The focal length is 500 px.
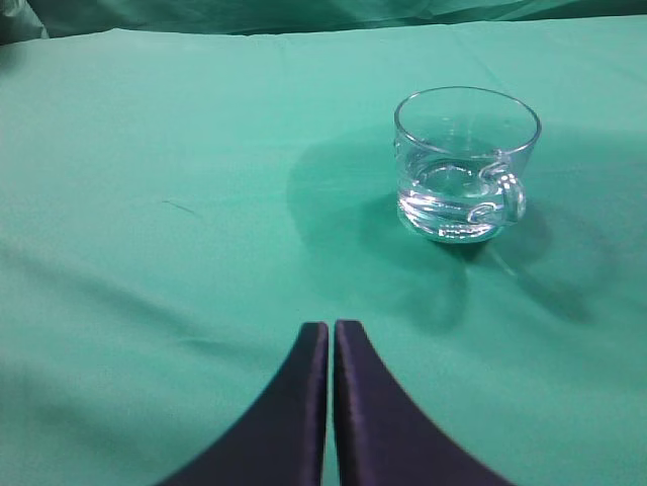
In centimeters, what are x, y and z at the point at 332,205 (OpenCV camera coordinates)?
(0.6, -1.6, 36.5)

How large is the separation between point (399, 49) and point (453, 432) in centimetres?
45.4

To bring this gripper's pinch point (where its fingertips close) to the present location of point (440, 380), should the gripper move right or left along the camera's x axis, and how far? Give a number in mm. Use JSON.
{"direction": "right", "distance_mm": 56}

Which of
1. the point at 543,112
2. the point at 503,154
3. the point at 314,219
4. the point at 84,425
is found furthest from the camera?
the point at 543,112

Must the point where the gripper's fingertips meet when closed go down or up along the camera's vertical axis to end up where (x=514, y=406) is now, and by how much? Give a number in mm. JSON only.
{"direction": "down", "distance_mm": 53}

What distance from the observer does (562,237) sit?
32.5 cm

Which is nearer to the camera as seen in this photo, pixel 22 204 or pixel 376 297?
pixel 376 297

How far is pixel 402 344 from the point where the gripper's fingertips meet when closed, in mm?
155

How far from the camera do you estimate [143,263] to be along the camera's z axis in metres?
0.32

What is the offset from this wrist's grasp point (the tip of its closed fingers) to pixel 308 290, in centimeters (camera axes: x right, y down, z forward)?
(-1.1, 0.7, 18.1)

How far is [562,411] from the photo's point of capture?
23.3 centimetres

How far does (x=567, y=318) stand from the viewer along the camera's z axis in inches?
10.84

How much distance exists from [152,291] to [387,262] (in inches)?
5.77

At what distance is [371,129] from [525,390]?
267 millimetres

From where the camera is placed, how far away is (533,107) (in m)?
0.46

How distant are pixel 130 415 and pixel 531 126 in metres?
0.28

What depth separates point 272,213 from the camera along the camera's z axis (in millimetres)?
360

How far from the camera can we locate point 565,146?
408 mm

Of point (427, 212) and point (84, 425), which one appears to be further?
point (427, 212)

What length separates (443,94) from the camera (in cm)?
34.3

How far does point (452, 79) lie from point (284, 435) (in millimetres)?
493

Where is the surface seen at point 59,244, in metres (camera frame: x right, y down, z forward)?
(-0.180, 0.012, 0.341)

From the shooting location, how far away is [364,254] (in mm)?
324

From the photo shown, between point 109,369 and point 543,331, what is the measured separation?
23.2 cm

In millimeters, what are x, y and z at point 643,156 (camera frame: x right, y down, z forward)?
(248, -54, 389)

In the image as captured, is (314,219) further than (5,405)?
Yes

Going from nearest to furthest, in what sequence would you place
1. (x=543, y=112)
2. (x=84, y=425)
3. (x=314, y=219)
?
(x=84, y=425), (x=314, y=219), (x=543, y=112)
